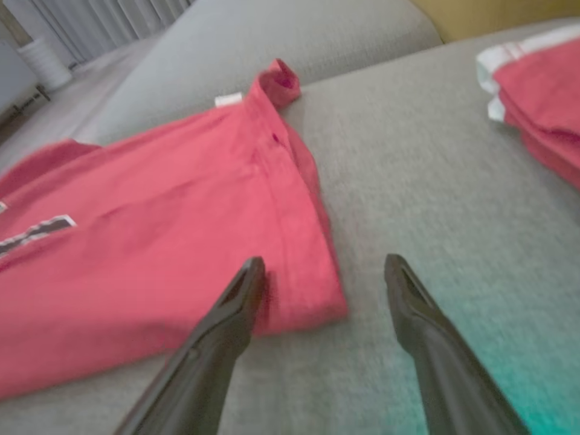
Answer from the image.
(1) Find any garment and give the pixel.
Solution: column 144, row 259
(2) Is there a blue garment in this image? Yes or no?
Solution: no
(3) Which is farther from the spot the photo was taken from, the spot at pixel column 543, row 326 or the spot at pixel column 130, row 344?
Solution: the spot at pixel column 130, row 344
